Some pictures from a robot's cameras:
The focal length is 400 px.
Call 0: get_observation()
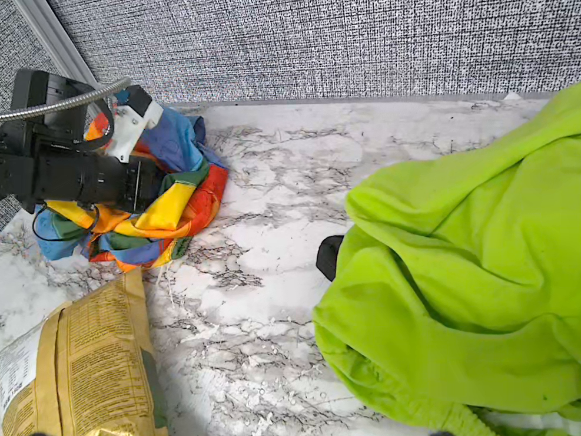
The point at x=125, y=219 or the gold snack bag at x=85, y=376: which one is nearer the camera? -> The gold snack bag at x=85, y=376, it seems.
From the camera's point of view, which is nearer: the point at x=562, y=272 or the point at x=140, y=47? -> The nearer one is the point at x=562, y=272.
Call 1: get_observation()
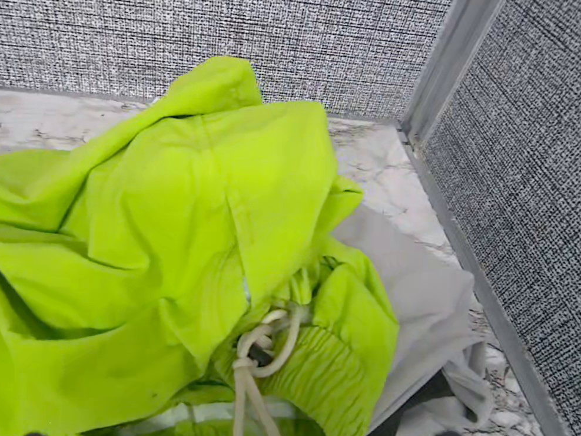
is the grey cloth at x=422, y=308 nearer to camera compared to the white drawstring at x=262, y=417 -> no
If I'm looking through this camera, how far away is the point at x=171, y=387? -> 19.8 cm, roughly.
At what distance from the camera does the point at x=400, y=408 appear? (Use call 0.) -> It's about 32.2 cm away.
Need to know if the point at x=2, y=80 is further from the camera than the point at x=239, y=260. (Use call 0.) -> yes
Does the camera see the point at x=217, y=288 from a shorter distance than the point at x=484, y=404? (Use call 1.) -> yes
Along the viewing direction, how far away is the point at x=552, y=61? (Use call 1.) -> It's roughly 43.8 cm from the lens.
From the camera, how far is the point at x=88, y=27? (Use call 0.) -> 77.9 cm or so.
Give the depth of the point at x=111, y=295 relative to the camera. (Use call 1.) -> 20.6 cm, roughly.
